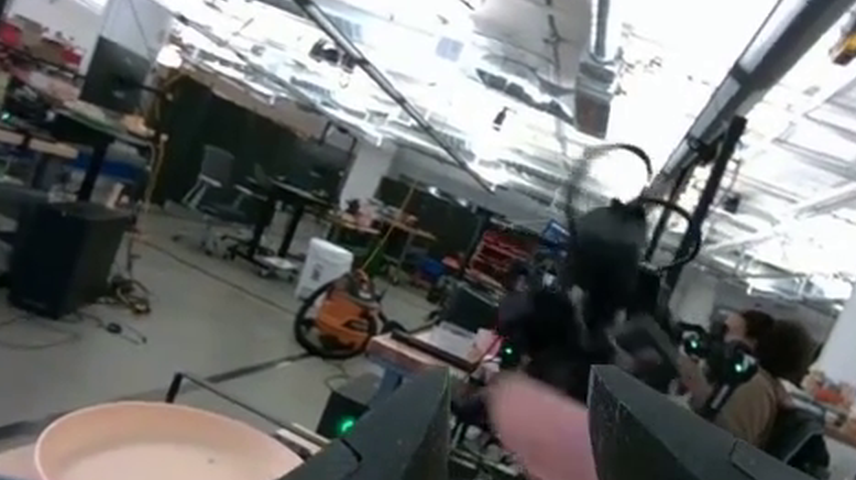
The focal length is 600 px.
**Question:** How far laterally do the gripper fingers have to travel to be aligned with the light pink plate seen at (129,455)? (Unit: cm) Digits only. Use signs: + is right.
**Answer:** -26.8

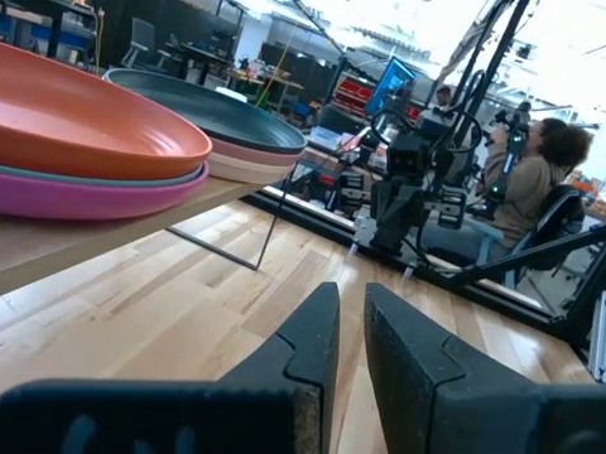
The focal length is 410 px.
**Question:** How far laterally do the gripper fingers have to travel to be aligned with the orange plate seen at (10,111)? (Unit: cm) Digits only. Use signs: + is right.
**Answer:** -21.5

